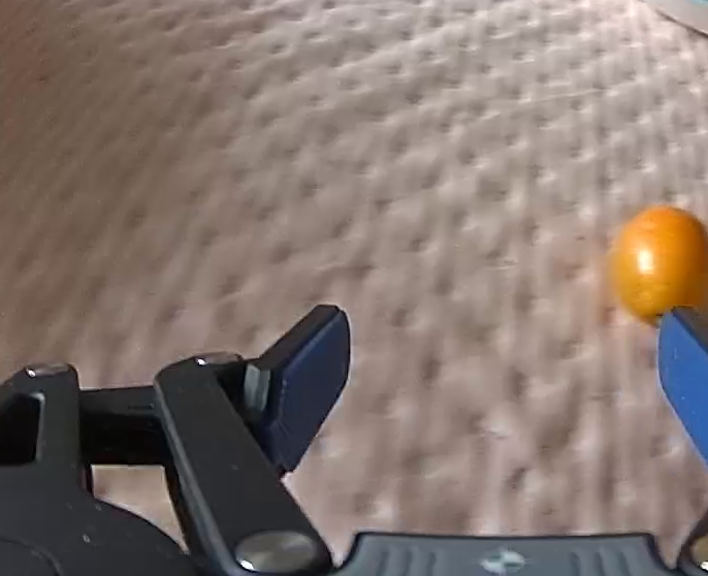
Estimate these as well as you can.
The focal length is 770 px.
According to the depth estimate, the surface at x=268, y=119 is 277 mm from the camera.
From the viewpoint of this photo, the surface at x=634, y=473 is 191 mm away.
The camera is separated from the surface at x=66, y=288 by 222 mm.
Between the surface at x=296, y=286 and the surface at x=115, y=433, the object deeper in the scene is the surface at x=296, y=286.
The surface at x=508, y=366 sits 213 mm from the camera.
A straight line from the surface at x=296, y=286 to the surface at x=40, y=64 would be 156 mm long.
